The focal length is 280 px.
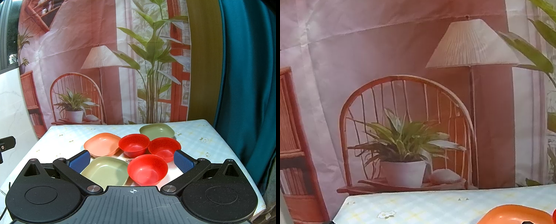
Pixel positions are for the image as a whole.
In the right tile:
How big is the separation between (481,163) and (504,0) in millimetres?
438

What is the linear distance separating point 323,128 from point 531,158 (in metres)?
0.607

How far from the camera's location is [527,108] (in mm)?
678

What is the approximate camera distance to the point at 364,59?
2.388ft

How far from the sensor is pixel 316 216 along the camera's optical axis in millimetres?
924

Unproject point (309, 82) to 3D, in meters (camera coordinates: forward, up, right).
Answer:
(0.779, 0.096, -0.318)

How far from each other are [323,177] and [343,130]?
193 millimetres

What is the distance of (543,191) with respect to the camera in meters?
0.624

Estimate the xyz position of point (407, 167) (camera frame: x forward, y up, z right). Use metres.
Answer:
(0.786, -0.158, -0.030)

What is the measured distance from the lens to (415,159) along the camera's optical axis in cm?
77.5

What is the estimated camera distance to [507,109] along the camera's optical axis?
69.0 cm

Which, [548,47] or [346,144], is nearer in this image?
[548,47]

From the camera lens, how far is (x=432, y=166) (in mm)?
772

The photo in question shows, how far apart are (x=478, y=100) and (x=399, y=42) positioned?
0.816 feet

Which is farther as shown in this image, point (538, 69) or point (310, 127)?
point (310, 127)

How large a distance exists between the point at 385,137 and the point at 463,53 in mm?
313

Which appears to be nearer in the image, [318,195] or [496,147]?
[496,147]

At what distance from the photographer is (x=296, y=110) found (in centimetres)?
81.3

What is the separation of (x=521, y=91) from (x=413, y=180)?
394mm

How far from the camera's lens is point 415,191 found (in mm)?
735

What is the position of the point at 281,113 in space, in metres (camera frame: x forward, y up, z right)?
(0.830, 0.009, -0.441)
